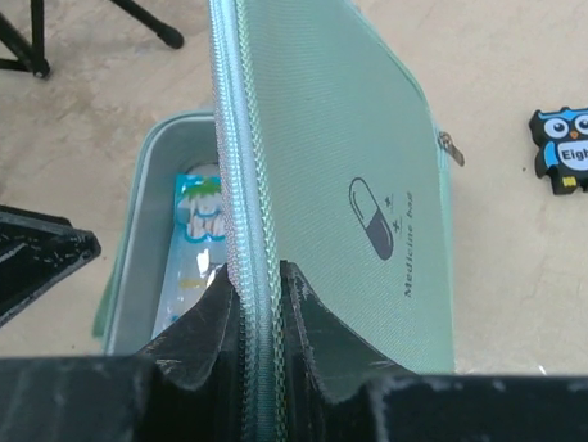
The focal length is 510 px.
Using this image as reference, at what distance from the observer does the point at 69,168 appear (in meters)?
0.48

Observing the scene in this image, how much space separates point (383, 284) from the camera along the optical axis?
19.0 cm

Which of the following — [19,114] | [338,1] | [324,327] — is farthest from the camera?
[19,114]

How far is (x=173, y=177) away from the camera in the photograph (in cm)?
40.8

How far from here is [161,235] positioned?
39.0 cm

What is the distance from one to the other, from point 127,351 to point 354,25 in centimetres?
26.6

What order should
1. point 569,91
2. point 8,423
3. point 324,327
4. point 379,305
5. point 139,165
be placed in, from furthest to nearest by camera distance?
point 569,91, point 139,165, point 379,305, point 324,327, point 8,423

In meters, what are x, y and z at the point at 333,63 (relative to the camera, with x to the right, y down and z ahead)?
(0.015, -0.061, 0.196)

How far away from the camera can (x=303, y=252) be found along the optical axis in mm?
149

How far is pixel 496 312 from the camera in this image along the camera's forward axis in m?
0.38

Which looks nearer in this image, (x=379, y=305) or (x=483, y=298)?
(x=379, y=305)

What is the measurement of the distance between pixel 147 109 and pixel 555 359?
1.340ft

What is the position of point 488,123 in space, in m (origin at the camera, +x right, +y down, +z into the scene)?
(0.165, -0.083, 0.436)

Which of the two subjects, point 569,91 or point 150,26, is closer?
point 569,91

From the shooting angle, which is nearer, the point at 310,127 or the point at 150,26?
the point at 310,127

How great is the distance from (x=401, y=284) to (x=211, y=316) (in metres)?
0.12

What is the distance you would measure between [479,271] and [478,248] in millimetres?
18

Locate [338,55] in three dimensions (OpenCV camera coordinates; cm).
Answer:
(1.8, -6.6, 20.2)

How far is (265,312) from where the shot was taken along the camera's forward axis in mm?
110

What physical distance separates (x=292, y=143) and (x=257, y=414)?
8.4cm

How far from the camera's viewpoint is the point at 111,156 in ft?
1.56

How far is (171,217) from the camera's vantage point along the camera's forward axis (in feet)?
1.33

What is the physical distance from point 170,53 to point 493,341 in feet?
1.31
